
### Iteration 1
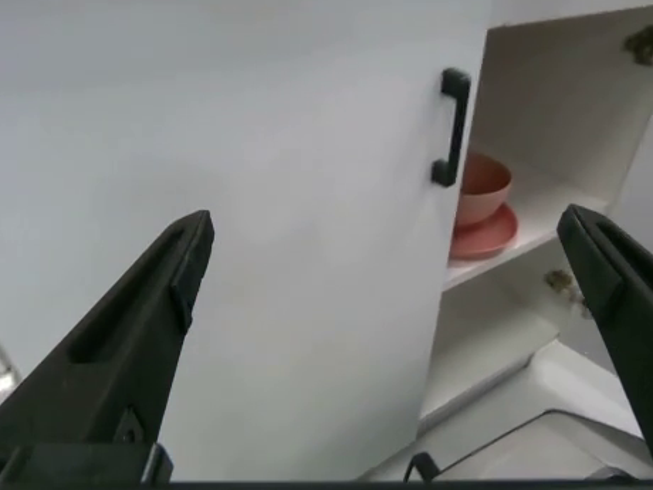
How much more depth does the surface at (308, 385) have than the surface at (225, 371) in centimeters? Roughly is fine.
8 centimetres
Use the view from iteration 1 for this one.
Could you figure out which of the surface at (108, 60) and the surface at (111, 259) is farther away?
the surface at (111, 259)
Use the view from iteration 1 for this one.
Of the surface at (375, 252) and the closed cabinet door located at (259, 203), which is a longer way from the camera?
the surface at (375, 252)

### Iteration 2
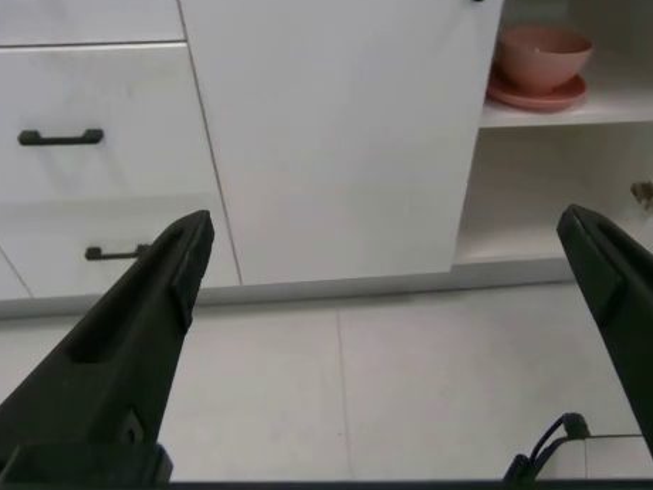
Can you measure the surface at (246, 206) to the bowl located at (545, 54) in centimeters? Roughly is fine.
51 centimetres
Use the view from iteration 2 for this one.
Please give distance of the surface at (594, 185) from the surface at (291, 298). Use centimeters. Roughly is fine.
69 centimetres
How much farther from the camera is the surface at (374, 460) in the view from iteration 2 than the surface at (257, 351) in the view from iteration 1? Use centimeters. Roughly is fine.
31 centimetres

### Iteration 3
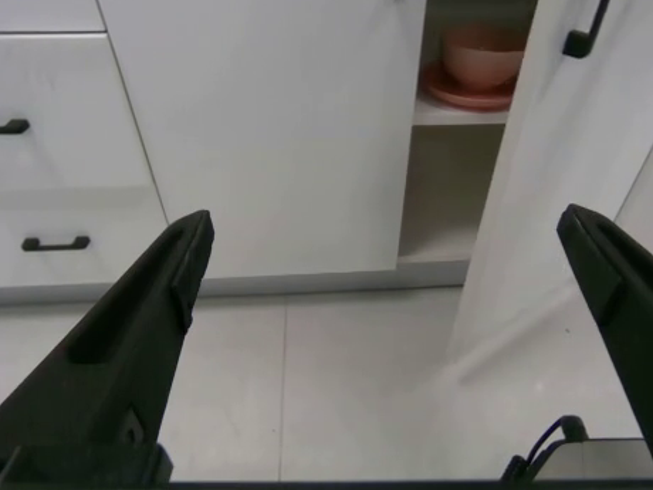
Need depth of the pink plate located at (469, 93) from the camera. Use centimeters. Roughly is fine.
72 centimetres
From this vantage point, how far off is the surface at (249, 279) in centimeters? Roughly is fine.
91 centimetres

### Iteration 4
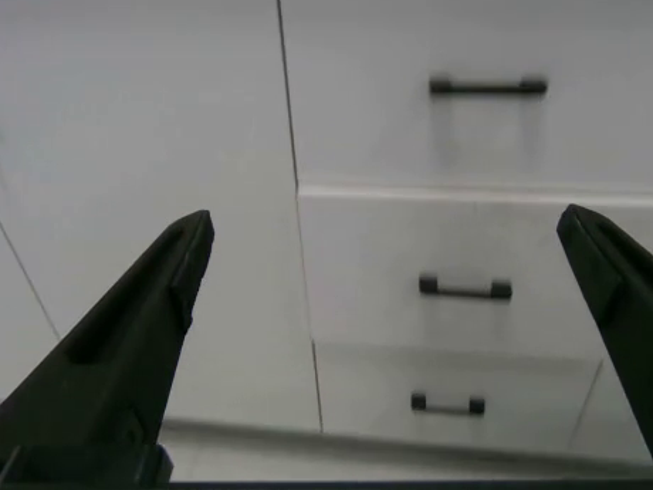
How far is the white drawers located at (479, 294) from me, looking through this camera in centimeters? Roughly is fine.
50 centimetres
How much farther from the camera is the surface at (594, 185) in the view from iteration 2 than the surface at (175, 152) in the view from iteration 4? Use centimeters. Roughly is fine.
46 centimetres
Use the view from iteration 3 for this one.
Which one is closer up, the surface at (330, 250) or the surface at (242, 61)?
the surface at (242, 61)
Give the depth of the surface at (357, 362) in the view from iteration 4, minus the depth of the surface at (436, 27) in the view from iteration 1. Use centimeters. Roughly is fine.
29 centimetres
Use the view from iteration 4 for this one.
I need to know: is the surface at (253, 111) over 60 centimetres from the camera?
no
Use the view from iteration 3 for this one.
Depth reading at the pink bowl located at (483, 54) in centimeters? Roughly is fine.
68 centimetres
